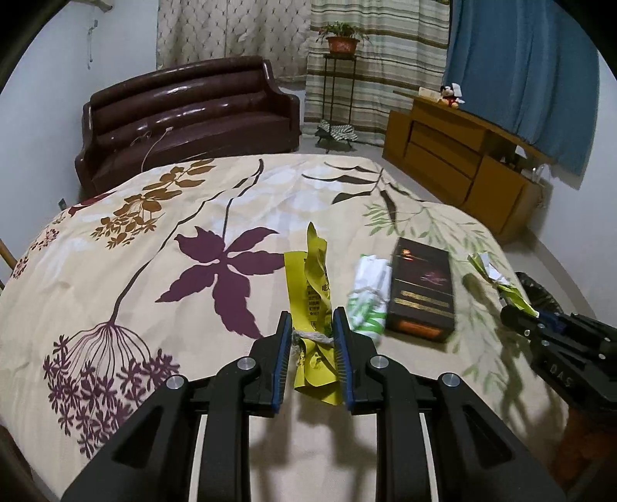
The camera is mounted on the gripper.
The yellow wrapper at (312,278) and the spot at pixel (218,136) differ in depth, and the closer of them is the yellow wrapper at (312,278).
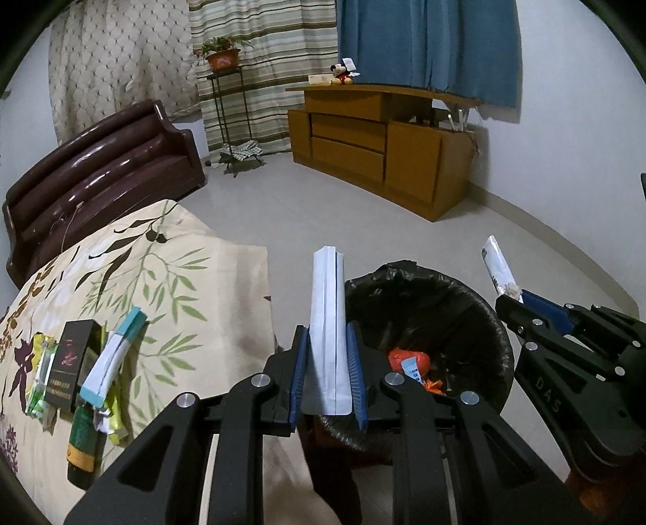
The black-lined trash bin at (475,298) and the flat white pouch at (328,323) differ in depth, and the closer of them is the flat white pouch.
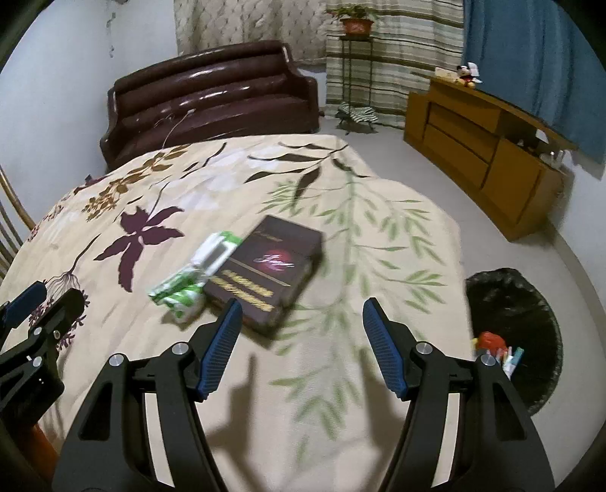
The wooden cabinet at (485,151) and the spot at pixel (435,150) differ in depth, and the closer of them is the wooden cabinet at (485,151).
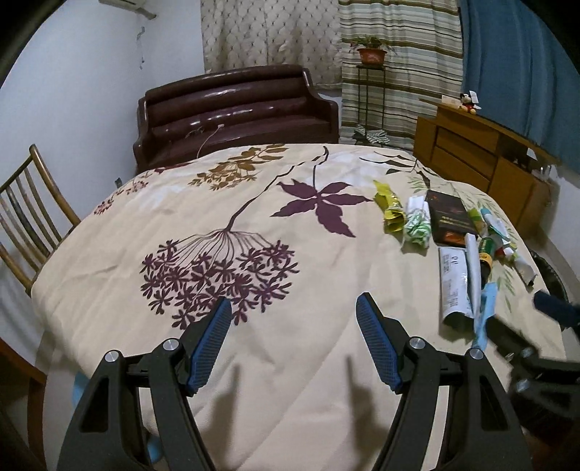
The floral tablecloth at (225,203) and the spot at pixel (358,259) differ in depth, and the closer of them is the spot at pixel (358,259).
